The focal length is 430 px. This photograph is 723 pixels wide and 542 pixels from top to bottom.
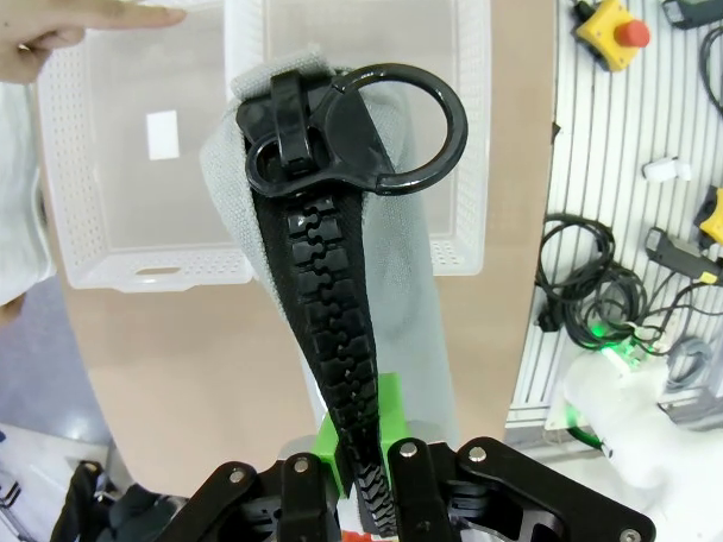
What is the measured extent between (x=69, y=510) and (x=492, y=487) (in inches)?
87.79

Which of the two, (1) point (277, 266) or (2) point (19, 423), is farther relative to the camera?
(2) point (19, 423)

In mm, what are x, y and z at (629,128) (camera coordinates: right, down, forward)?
(393, -211, 526)

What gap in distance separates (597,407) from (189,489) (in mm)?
667

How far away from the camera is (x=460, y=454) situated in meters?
0.101

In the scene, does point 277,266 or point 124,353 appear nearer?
point 277,266

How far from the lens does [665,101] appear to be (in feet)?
1.654

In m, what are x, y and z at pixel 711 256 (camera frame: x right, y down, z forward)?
(0.609, -0.031, 0.575)

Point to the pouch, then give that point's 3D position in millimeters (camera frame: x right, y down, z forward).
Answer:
(420, 335), at (24, 26, 171)

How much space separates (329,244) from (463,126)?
47 mm

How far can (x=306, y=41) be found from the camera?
0.376 meters

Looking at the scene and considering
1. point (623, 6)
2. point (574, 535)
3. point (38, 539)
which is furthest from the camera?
point (38, 539)

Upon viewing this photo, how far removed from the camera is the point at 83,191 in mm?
402

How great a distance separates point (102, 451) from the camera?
1.758 meters

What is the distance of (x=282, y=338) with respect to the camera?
0.498 m

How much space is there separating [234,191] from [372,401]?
0.069 meters

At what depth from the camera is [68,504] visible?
4.899ft

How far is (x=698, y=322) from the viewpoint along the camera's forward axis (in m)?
0.636
